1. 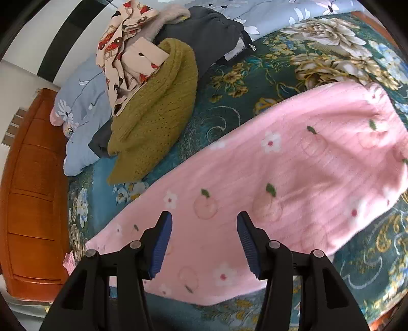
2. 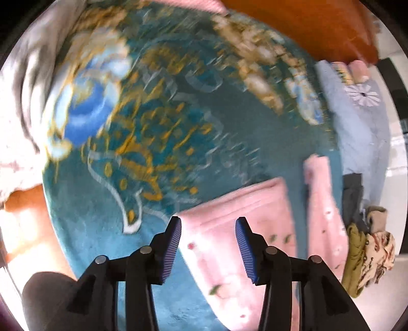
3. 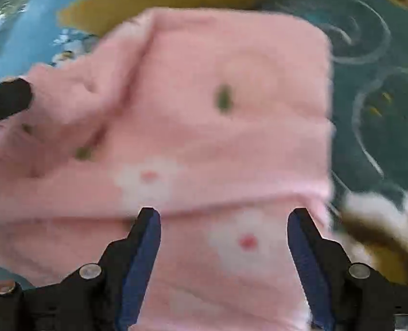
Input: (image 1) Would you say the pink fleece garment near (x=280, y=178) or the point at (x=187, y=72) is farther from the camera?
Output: That would be the point at (x=187, y=72).
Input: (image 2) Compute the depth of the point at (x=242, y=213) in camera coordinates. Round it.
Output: Its depth is about 0.18 m.
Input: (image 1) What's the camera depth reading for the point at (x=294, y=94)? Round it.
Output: That's 0.22 m.
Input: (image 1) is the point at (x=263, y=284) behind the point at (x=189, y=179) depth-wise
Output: No
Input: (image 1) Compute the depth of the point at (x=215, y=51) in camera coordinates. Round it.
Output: Close to 0.25 m.
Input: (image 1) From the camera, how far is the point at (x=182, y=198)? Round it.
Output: Roughly 0.25 m from the viewpoint.
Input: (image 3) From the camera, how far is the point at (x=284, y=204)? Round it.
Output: Depth: 0.15 m.
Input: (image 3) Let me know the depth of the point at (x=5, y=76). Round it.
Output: The point at (x=5, y=76) sits about 0.41 m away.
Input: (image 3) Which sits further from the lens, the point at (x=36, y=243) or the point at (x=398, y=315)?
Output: the point at (x=36, y=243)
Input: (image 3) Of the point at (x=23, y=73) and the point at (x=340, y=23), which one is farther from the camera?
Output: The point at (x=23, y=73) is the more distant one.
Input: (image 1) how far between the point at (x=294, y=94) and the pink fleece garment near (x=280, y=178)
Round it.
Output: Roughly 0.16 m.
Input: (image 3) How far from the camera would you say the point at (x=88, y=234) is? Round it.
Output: Roughly 0.18 m from the viewpoint.
